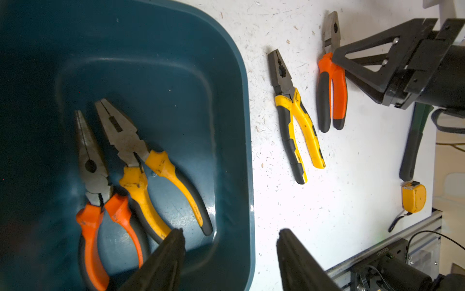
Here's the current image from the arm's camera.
fingers to the yellow-handled pliers at 120,129 forward along the gripper's axis: 73 millimeters
left-right and up-down from the gripper axis to the yellow-handled pliers at 120,129: 99 millimeters to the left, then 34 millimeters up
